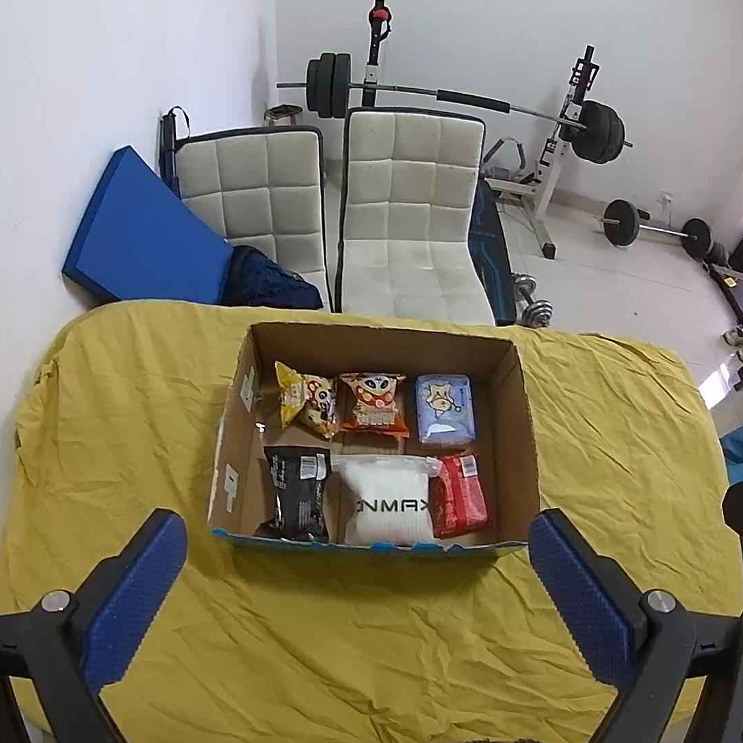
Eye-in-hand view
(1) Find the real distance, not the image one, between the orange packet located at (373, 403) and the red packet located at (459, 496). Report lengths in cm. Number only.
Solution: 15.2
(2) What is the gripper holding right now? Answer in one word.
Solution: Nothing
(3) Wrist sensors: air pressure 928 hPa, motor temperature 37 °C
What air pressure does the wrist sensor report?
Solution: The wrist sensor reports an air pressure of 928 hPa.
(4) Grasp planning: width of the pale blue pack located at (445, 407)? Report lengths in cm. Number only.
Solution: 7.5
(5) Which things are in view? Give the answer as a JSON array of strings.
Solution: ["cardboard box", "yellow cloth", "yellow packet", "orange packet", "pale blue pack", "black packet", "white pack", "red packet", "cushioned chairs", "blue panel", "barbells", "dumbbell"]
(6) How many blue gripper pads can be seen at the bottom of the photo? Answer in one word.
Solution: Two
